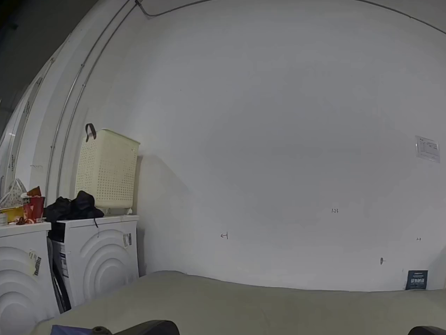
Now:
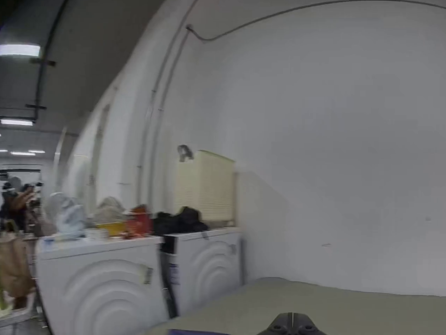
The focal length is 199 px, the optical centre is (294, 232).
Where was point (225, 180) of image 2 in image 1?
[127, 163]
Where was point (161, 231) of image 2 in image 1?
[53, 217]
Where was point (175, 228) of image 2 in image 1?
[68, 214]
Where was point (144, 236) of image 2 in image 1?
[36, 222]
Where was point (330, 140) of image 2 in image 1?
[238, 124]
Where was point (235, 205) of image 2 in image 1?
[136, 191]
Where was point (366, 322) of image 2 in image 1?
[256, 322]
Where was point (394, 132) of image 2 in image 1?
[307, 120]
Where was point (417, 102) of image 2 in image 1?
[339, 93]
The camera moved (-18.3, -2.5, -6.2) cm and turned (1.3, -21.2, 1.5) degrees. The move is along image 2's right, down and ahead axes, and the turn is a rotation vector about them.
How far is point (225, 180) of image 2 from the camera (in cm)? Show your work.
Match in image 1: (127, 163)
Lens distortion: too large to triangulate
Depth ~ 131.7 cm
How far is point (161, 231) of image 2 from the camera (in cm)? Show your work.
Match in image 1: (53, 217)
Lens distortion: too large to triangulate
Depth ~ 86.1 cm
